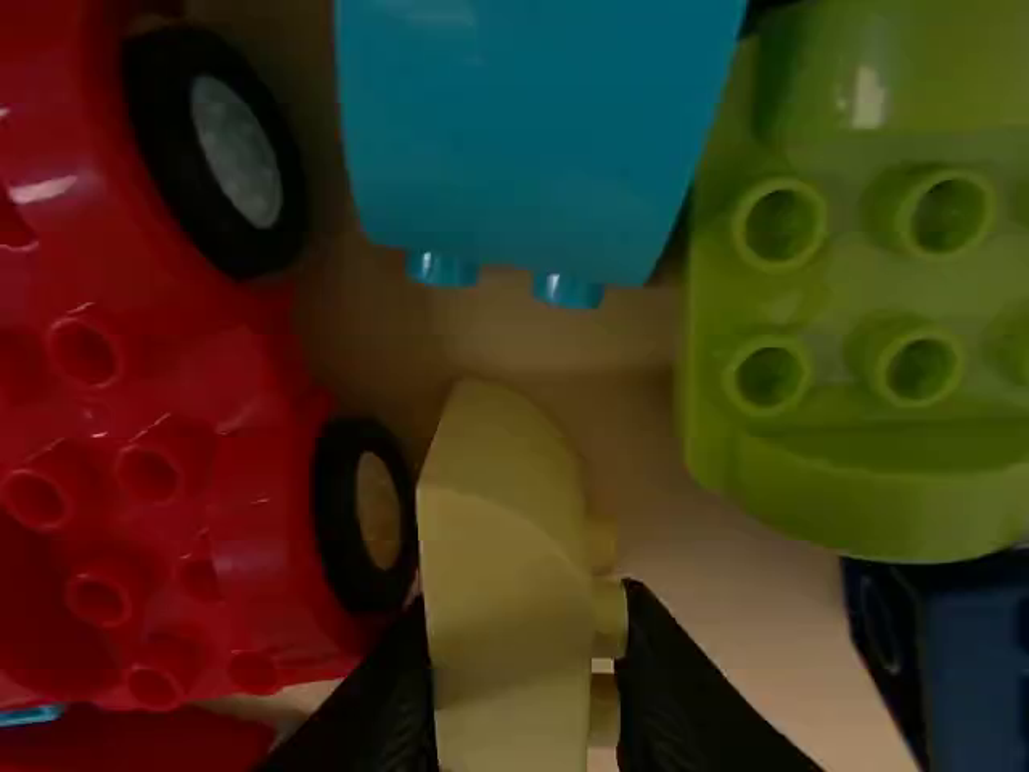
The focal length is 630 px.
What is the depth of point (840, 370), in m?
0.069
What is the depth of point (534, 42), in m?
0.051
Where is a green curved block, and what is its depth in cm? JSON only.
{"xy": [772, 457], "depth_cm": 7.0}
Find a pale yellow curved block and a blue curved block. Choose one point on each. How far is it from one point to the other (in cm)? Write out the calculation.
Pale yellow curved block: at (507, 629), depth ≈ 7.4 cm
Blue curved block: at (531, 129), depth ≈ 5.5 cm
Gap in the image plane ≈ 5.1 cm
Depth gap = 7.4 − 5.5 = 1.9 cm
Total distance = √(gap in the image plane² + depth gap²) = √(5.1² + 1.9²) = 5.4 cm
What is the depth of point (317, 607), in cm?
7.3
